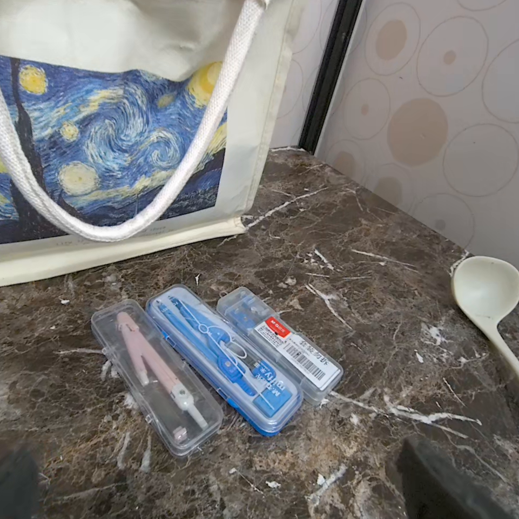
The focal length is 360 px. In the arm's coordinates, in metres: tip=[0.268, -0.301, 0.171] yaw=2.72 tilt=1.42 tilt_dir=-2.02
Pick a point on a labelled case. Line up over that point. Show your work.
Labelled case: pixel (281, 343)
Spot straight below the gripper: below the image
Error right in the image: about 0.082 m
Error up in the image: about 0.174 m
Image right, in the arm's axes = (cos(yaw), sin(yaw)) = (cos(2.72), sin(2.72)) = (-0.912, 0.409)
Image up, in the arm's axes = (-sin(yaw), cos(yaw)) = (-0.409, -0.912)
Move = error right * image right + error up * image up = 0.082 * (-0.912, 0.409) + 0.174 * (-0.409, -0.912) = (-0.146, -0.125) m
Target = tip + move = (0.268, -0.301) + (-0.146, -0.125) = (0.122, -0.426) m
Distance to move = sqrt((-0.146)^2 + (-0.125)^2) = 0.192 m
Lined up already (within 0.02 m)? 0.192 >= 0.02, so no
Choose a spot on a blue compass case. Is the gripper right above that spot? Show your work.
Blue compass case: pixel (224, 359)
Spot straight below the gripper: below the image
Error right in the image: about 0.031 m
Error up in the image: about 0.154 m
Image right, in the arm's axes = (cos(yaw), sin(yaw)) = (cos(2.72), sin(2.72)) = (-0.912, 0.409)
Image up, in the arm's axes = (-sin(yaw), cos(yaw)) = (-0.409, -0.912)
Move = error right * image right + error up * image up = 0.031 * (-0.912, 0.409) + 0.154 * (-0.409, -0.912) = (-0.091, -0.128) m
Target = tip + move = (0.268, -0.301) + (-0.091, -0.128) = (0.177, -0.429) m
Distance to move = sqrt((-0.091)^2 + (-0.128)^2) = 0.157 m
Lined up (within 0.02 m)? 0.157 >= 0.02, so no
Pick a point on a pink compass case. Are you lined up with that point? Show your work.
Pink compass case: pixel (156, 379)
Spot straight below the gripper: below the image
Error right in the image: about -0.023 m
Error up in the image: about 0.129 m
Image right, in the arm's axes = (cos(yaw), sin(yaw)) = (cos(2.72), sin(2.72)) = (-0.912, 0.409)
Image up, in the arm's axes = (-sin(yaw), cos(yaw)) = (-0.409, -0.912)
Move = error right * image right + error up * image up = -0.023 * (-0.912, 0.409) + 0.129 * (-0.409, -0.912) = (-0.032, -0.127) m
Target = tip + move = (0.268, -0.301) + (-0.032, -0.127) = (0.236, -0.428) m
Distance to move = sqrt((-0.032)^2 + (-0.127)^2) = 0.131 m
Lined up (within 0.02 m)? 0.131 >= 0.02, so no
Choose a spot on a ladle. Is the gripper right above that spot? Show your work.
Ladle: pixel (489, 296)
Spot straight below the gripper: below the image
Error right in the image: about 0.338 m
Error up in the image: about 0.267 m
Image right, in the arm's axes = (cos(yaw), sin(yaw)) = (cos(2.72), sin(2.72)) = (-0.912, 0.409)
Image up, in the arm's axes = (-sin(yaw), cos(yaw)) = (-0.409, -0.912)
Move = error right * image right + error up * image up = 0.338 * (-0.912, 0.409) + 0.267 * (-0.409, -0.912) = (-0.417, -0.105) m
Target = tip + move = (0.268, -0.301) + (-0.417, -0.105) = (-0.149, -0.406) m
Distance to move = sqrt((-0.417)^2 + (-0.105)^2) = 0.430 m
Lined up (within 0.02 m)? 0.430 >= 0.02, so no
